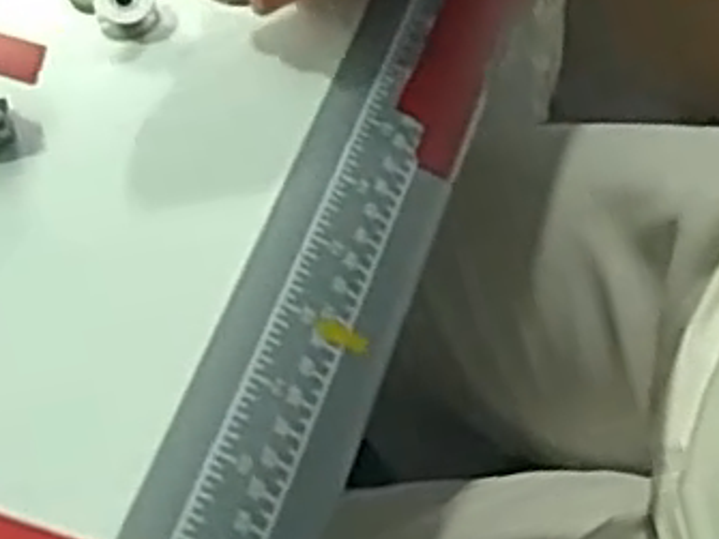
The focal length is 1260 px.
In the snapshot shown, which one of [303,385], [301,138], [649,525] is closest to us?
[303,385]

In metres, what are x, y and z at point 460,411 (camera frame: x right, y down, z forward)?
(0.055, 0.076, 0.684)

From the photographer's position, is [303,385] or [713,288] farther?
[713,288]

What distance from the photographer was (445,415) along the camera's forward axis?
685 millimetres

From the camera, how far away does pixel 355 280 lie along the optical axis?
39.3cm

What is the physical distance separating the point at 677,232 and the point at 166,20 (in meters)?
0.253

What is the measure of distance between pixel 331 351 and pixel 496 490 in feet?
0.635

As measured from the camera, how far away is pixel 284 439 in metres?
0.361

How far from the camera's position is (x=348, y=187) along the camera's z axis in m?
0.403

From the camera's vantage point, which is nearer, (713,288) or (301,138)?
(301,138)

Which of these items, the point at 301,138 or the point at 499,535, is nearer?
the point at 301,138

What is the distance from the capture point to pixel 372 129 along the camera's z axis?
1.368 feet

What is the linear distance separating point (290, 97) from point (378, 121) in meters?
0.031

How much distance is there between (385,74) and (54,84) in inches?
4.36

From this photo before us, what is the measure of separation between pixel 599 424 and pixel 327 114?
0.255 m

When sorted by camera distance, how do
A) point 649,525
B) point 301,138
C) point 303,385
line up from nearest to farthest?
point 303,385
point 301,138
point 649,525

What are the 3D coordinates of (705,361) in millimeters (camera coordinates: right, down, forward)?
(141, 38, 514)

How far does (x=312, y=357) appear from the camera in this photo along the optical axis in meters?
0.376

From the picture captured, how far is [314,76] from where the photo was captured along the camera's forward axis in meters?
0.424

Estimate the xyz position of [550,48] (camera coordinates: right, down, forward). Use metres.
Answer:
(0.111, -0.128, 0.721)

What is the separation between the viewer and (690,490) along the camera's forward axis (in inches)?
19.08

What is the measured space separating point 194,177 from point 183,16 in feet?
0.239

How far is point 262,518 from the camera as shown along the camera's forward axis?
1.148 ft
